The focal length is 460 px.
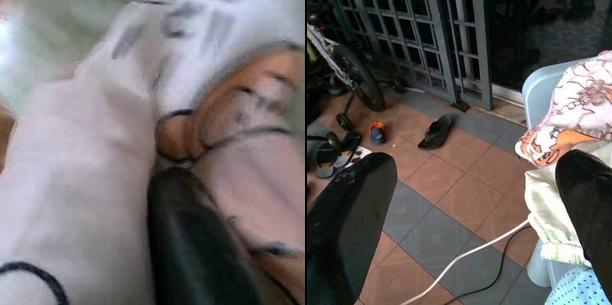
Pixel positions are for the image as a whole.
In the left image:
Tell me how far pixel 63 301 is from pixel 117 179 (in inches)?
0.89

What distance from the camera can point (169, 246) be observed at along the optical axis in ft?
0.212

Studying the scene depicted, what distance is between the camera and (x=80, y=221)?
61mm

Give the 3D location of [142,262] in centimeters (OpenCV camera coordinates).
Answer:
(-0.2, 1.5, 6.4)

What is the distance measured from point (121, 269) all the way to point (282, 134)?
0.047m

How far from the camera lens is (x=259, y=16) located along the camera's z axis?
0.347 feet

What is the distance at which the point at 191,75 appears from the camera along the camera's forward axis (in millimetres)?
100

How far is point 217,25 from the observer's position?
0.107 meters

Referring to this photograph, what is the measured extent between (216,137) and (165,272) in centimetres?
3.8

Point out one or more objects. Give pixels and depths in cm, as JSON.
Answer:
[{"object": "white patterned cloth", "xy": [71, 223], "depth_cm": 6.0}]

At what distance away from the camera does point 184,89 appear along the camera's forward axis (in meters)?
0.098

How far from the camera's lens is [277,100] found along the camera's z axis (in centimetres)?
9.7

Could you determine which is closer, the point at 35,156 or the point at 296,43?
the point at 35,156

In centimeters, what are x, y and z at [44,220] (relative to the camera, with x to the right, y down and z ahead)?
(-1.5, 0.9, 6.0)

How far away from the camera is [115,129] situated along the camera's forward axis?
0.079m

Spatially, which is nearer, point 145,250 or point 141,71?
point 145,250

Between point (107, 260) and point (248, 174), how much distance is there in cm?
3.9
